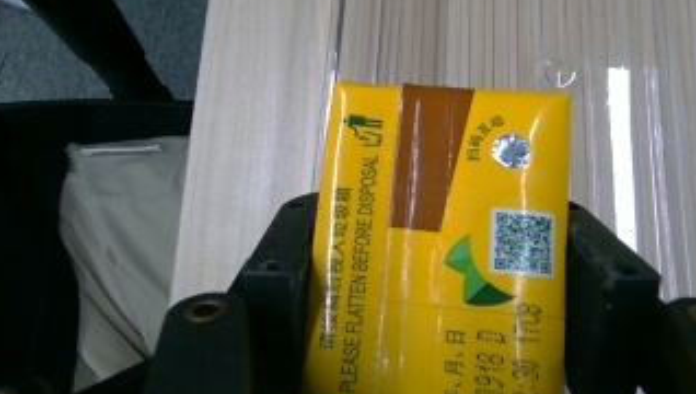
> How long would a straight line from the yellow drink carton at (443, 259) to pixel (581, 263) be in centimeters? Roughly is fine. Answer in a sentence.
distance from the yellow drink carton at (443, 259) to pixel (581, 263) is roughly 2 cm
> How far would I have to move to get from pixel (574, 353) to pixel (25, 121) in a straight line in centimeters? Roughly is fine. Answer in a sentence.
The segment joining pixel (574, 353) and pixel (25, 121) has a length of 50 cm.
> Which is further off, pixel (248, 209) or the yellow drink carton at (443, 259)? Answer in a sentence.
Depth comparison of pixel (248, 209) and the yellow drink carton at (443, 259): the farther is pixel (248, 209).
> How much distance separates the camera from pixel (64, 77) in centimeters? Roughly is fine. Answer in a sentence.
The depth of pixel (64, 77) is 100 cm.
